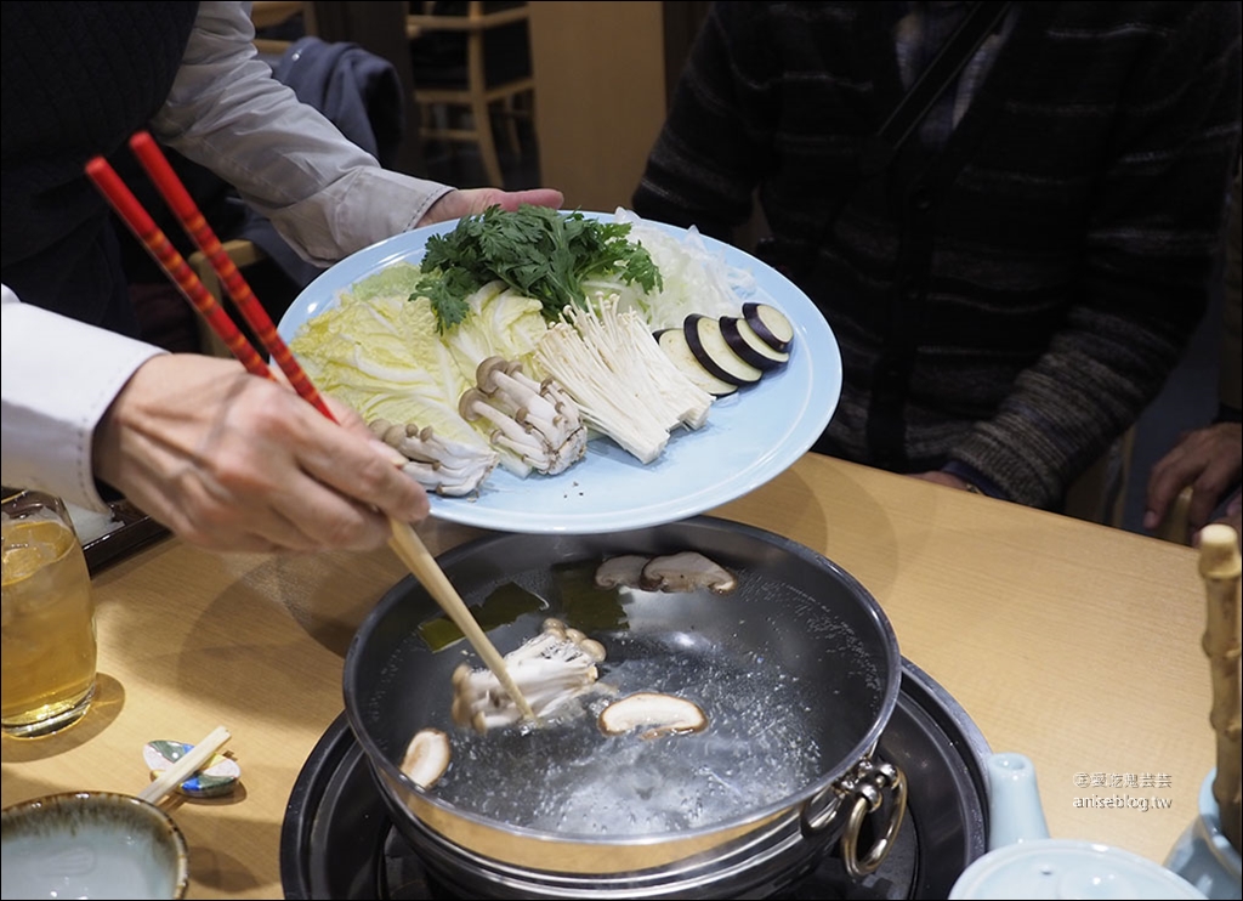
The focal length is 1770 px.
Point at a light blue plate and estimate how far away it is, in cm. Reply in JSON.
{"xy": [612, 471], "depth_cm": 95.9}
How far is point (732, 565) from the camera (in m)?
0.922
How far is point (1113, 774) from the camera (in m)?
0.851
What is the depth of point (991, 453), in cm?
128.4
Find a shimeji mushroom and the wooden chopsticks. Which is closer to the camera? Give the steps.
Shimeji mushroom: at (532, 676), depth ≈ 84.6 cm
Wooden chopsticks: at (274, 351), depth ≈ 74.7 cm
Depths: 74.7 < 84.6
Closer to the camera: wooden chopsticks
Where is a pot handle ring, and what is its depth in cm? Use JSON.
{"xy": [861, 808], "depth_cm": 76.7}
